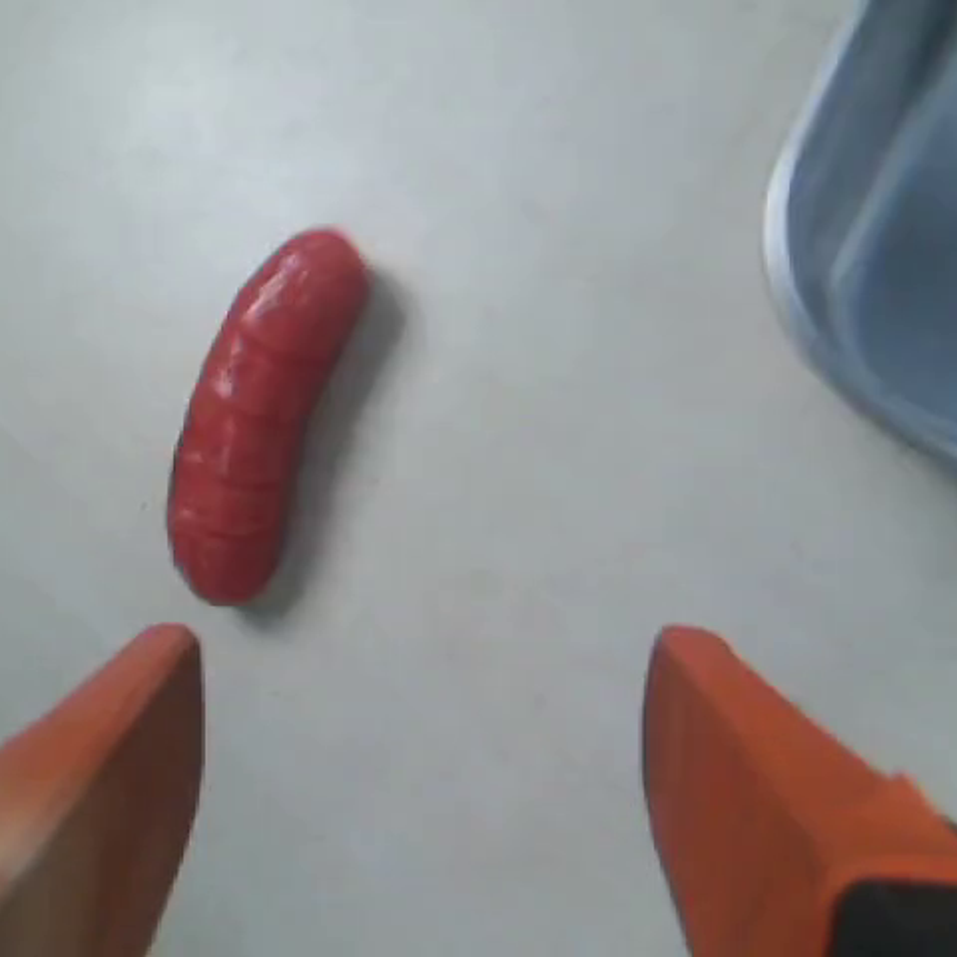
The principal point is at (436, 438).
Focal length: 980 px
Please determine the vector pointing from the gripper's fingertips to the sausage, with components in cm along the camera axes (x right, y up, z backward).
[-4.0, 4.4, -10.9]
